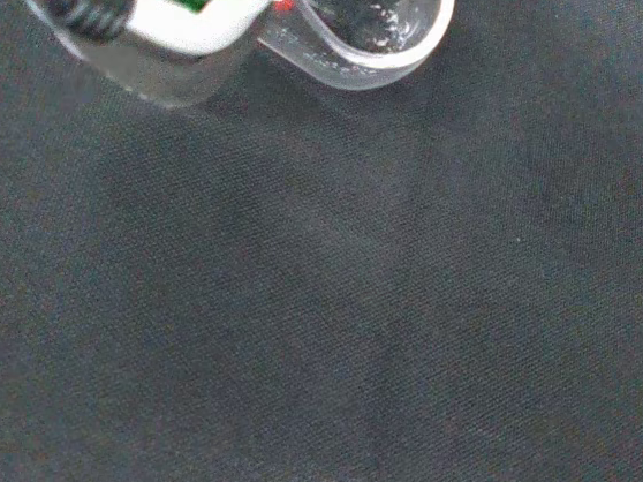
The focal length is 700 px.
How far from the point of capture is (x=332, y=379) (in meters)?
0.136

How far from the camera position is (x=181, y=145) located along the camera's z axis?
14.3cm

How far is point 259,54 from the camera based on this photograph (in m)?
0.154

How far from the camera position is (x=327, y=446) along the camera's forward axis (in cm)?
13.2

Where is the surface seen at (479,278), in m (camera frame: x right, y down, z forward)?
(0.034, 0.008, 0.152)

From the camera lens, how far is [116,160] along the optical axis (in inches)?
5.43

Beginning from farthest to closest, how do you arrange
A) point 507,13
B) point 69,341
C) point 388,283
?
point 507,13 → point 388,283 → point 69,341

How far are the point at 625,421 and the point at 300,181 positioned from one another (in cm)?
8.6

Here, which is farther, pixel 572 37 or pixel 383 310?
pixel 572 37

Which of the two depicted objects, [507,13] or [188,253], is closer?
[188,253]

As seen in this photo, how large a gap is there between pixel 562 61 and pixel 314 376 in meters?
0.103

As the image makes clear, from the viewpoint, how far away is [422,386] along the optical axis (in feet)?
0.462

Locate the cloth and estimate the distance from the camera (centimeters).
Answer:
(322, 319), 13.9 centimeters

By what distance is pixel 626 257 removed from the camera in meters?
0.164

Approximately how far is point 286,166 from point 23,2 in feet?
0.201

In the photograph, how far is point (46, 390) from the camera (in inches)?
4.81

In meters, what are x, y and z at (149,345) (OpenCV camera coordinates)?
(-0.031, 0.019, 0.129)
